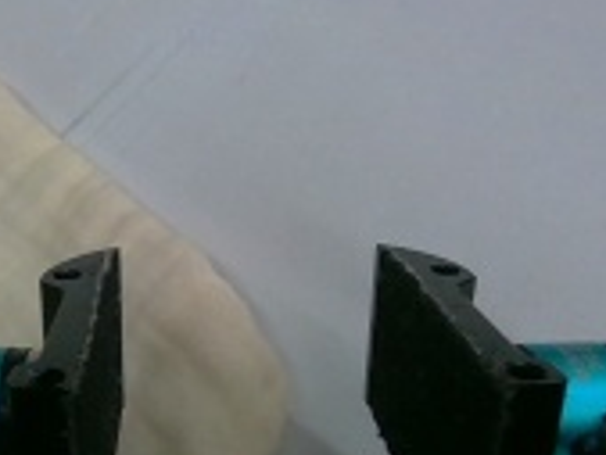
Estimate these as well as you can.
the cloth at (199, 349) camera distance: 12.4 centimeters
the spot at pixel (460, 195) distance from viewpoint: 13.9 centimeters
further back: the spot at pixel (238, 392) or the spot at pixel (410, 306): the spot at pixel (238, 392)
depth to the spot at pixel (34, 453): 6.7 centimeters
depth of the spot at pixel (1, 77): 15.5 centimeters
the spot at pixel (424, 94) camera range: 15.0 centimeters
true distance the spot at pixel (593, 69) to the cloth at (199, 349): 8.7 centimeters
